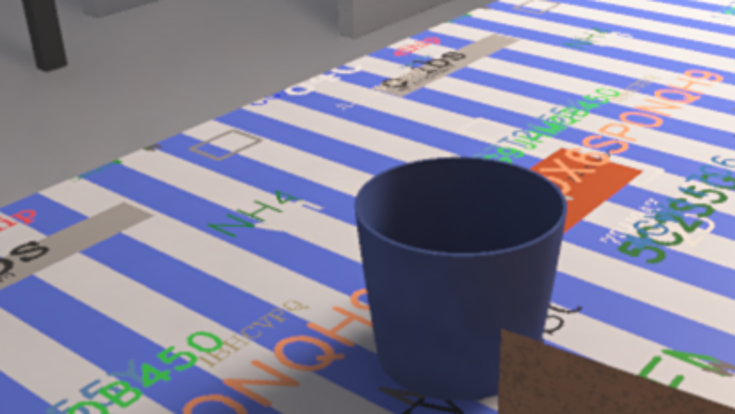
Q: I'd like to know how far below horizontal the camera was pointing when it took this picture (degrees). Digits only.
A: 28
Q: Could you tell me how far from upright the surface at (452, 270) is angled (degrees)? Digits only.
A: 4
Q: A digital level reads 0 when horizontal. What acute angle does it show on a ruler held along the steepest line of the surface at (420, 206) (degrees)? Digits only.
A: 85
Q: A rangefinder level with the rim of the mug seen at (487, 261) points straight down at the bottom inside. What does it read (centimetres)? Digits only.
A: 6.4
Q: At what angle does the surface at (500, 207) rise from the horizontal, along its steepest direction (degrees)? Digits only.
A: 85
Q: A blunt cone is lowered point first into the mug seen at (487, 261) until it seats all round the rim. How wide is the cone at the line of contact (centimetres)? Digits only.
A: 7.6
